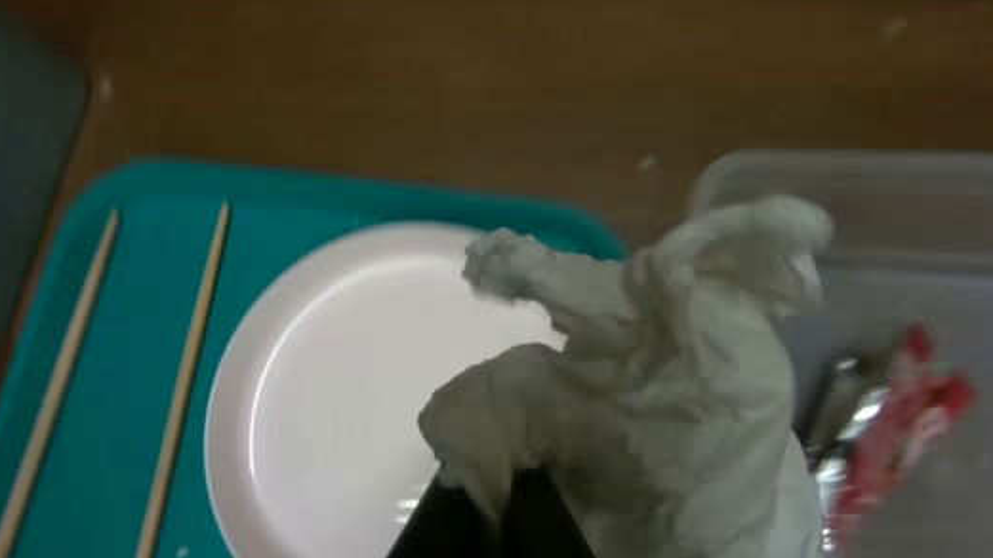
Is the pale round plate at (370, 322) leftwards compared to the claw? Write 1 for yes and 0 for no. 1
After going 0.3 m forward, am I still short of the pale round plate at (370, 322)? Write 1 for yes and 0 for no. 0
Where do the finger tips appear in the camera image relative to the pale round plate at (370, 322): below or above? below
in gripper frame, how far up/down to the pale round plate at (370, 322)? down by 0.083 m
